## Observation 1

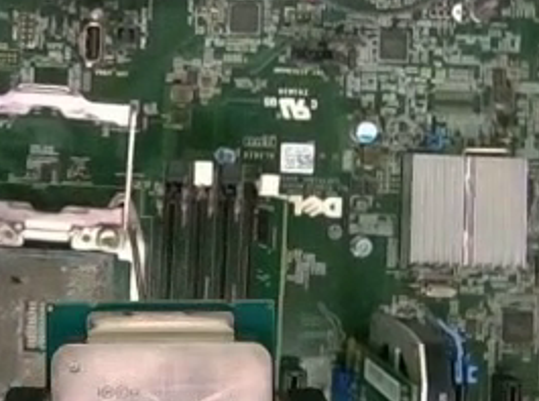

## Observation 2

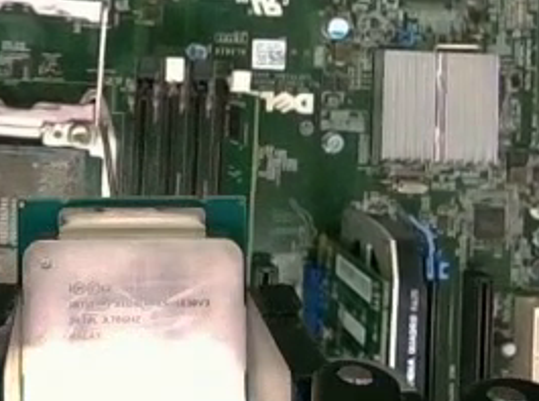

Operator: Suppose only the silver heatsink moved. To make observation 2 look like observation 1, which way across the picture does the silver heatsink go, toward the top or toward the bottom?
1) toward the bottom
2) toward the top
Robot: 1) toward the bottom
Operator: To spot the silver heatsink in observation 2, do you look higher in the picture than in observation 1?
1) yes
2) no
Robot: 1) yes
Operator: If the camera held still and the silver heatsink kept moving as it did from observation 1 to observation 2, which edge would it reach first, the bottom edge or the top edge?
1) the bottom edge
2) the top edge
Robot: 2) the top edge
